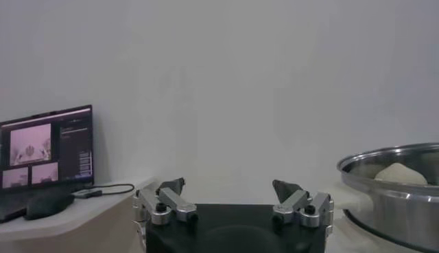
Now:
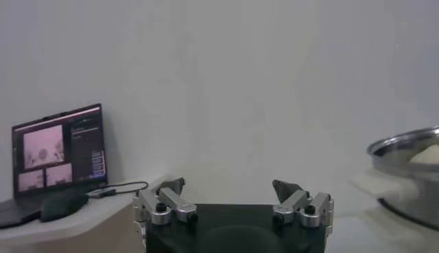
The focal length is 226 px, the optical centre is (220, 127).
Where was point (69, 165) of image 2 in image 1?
[56, 164]
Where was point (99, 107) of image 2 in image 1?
[90, 108]
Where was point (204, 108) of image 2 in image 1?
[193, 116]
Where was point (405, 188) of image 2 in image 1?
[362, 201]
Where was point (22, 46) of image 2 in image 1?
[15, 43]
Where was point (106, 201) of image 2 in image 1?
[92, 202]
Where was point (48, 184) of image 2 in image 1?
[33, 182]
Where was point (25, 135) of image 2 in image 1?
[12, 132]
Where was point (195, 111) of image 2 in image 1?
[184, 118]
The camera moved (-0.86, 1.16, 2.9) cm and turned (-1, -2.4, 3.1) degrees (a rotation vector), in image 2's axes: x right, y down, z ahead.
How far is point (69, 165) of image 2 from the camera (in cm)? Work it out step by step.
In image 1: (56, 164)
Lens distortion: small
Corrected for the turn = (56, 164) rotated by (1, 2.4, -3.1) degrees = (73, 167)
Disparity in x = 73 - 69 = 4 px, too small to triangulate
Depth by eye ≈ 70.8 cm
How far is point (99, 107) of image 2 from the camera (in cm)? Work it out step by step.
In image 1: (90, 108)
Lens distortion: small
Corrected for the turn = (90, 108) rotated by (1, 2.4, -3.1) degrees = (101, 111)
Disparity in y = 111 - 107 = 4 px, too small to triangulate
Depth by eye ≈ 70.5 cm
